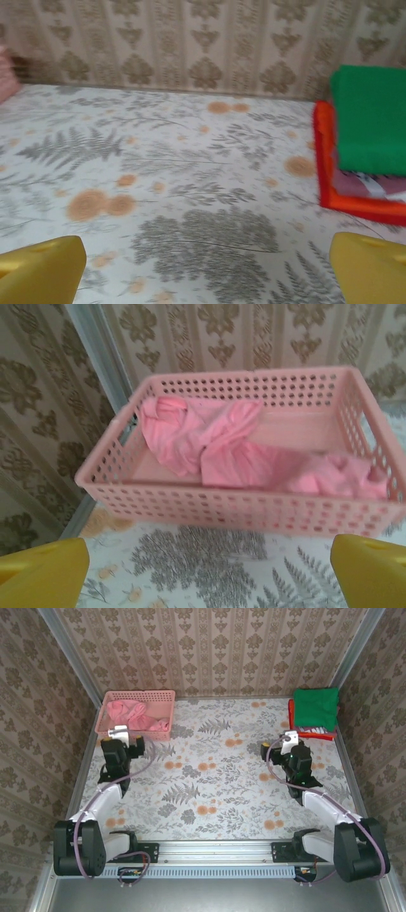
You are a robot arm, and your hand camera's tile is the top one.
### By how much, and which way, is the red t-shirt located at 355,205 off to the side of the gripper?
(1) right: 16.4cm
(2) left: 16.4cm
1

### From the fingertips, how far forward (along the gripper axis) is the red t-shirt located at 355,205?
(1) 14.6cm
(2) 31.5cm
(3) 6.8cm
1

